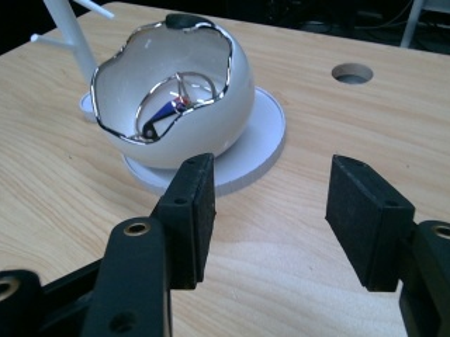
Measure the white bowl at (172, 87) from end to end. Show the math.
Physical span ~ 12.2 cm
Edge pixels: (120, 150), (232, 38)
Span in the image = sqrt((232 - 120)**2 + (150 - 38)**2) = 158 px
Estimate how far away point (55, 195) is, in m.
0.289
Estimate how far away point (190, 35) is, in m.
0.268
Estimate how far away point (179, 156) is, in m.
0.230
